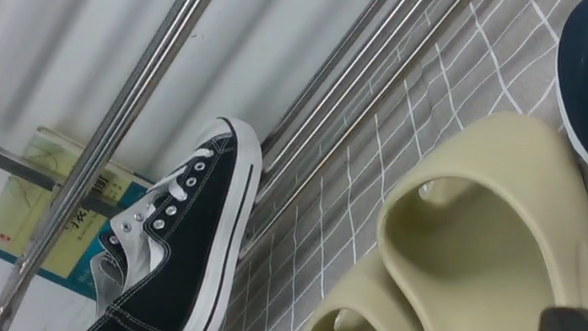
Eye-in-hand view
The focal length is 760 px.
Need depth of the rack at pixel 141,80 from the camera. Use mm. 690 millimetres
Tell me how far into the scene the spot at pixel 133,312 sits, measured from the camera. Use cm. 70.0 centimetres
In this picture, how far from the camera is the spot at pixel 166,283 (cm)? 71.6 centimetres
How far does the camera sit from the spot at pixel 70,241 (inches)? 38.5 inches
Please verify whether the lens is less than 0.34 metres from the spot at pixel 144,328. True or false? False
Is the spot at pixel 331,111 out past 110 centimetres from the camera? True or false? False
